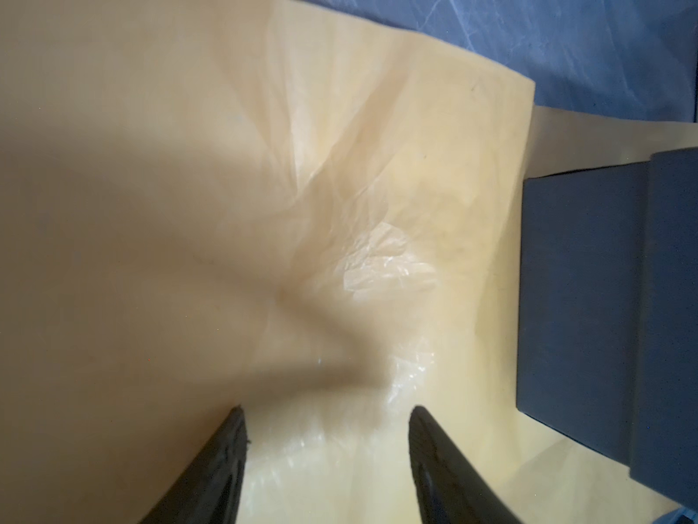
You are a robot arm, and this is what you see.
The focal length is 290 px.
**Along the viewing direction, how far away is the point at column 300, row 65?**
About 9.5 cm.

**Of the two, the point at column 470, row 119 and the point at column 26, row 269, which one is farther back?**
The point at column 470, row 119.

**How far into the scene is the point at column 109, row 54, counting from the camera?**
About 7.0 cm.

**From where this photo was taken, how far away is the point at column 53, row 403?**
About 7.0 cm.

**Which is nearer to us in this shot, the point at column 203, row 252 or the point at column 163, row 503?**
The point at column 163, row 503.

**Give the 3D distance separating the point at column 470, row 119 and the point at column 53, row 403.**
About 17.7 cm.

